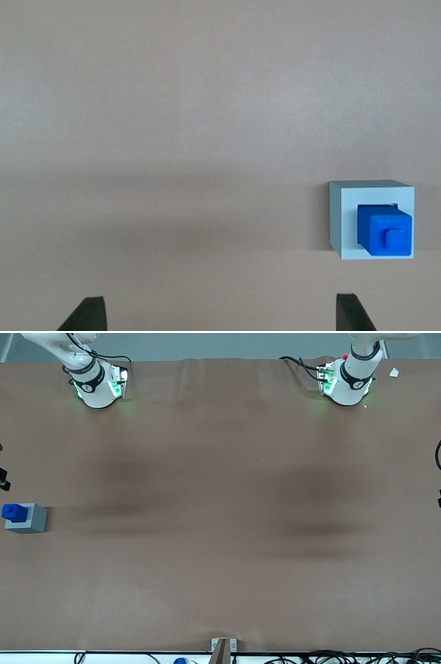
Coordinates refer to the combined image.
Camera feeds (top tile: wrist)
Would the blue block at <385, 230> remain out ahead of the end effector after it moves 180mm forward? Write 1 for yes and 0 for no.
1

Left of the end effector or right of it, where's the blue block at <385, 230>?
right

